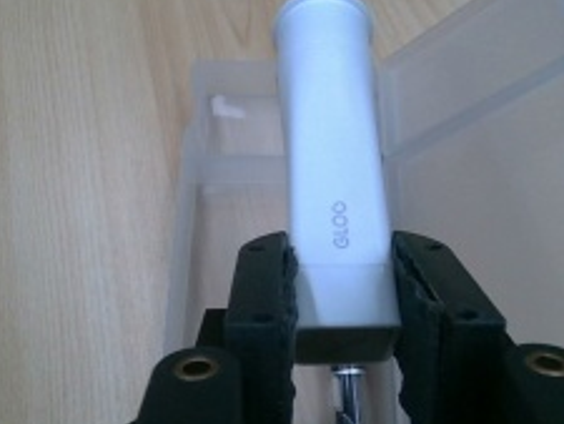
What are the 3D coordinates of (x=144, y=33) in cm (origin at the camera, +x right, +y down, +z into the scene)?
(-6.0, -7.7, 24.2)

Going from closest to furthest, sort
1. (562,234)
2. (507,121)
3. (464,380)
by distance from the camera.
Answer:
(464,380) → (562,234) → (507,121)

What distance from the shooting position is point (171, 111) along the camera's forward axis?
22.5 cm

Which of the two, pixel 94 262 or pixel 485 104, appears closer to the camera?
pixel 94 262

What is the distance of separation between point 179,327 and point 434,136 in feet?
0.408

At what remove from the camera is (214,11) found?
24.7 centimetres

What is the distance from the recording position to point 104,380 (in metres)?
0.182

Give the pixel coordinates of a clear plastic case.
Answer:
(517, 201)

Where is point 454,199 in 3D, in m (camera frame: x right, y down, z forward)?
(0.067, -0.005, 0.209)

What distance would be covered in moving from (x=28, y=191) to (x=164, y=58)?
78 millimetres

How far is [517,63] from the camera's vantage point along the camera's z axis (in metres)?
0.236

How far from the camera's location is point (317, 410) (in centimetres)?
17.7

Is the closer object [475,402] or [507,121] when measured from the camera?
[475,402]

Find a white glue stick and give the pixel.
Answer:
[334,174]

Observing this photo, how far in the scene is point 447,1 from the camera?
0.821 ft

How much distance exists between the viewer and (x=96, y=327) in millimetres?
189

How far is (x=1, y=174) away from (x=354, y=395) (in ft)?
0.513

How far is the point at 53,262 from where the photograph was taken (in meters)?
0.199

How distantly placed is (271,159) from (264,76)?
0.040 metres
